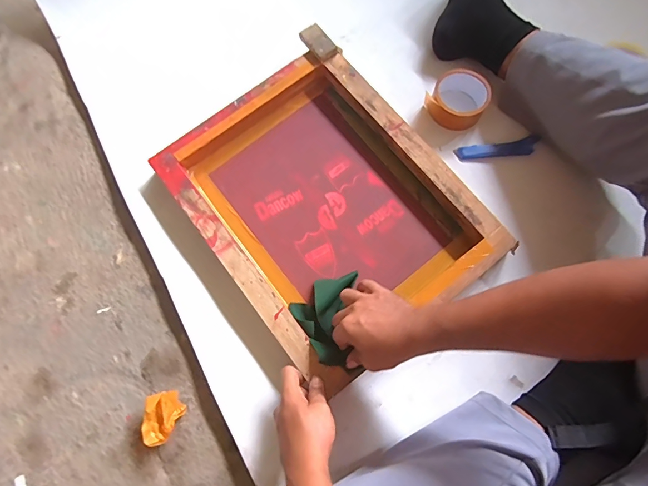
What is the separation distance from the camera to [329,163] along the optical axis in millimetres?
659

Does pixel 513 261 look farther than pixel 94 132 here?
No

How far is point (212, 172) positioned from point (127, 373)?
0.35 metres

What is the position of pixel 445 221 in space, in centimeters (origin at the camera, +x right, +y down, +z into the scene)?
(19.4, -3.5, 62.0)

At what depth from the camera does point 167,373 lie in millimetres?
591

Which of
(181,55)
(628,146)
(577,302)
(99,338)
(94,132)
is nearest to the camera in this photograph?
(577,302)

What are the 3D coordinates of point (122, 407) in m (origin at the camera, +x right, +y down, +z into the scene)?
(-0.305, 0.249, 0.585)

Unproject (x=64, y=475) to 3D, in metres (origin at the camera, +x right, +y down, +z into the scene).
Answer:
(-0.373, 0.335, 0.556)

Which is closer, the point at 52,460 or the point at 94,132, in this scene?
the point at 52,460

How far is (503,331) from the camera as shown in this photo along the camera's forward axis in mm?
409

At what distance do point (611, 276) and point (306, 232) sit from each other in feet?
1.34

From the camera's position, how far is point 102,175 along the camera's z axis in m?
0.68

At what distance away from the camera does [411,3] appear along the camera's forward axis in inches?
29.15

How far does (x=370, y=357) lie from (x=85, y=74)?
2.372 feet

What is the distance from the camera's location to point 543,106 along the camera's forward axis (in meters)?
0.60

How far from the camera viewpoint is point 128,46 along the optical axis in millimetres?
753

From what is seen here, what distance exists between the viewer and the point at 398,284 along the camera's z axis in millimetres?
611

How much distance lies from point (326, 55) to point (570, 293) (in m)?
0.52

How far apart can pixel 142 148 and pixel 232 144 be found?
0.551 feet

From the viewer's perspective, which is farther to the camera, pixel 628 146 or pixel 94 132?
pixel 94 132

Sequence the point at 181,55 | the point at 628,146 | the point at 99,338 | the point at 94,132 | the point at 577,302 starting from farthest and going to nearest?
1. the point at 181,55
2. the point at 94,132
3. the point at 99,338
4. the point at 628,146
5. the point at 577,302

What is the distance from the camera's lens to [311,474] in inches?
16.63

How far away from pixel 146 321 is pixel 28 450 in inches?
9.41
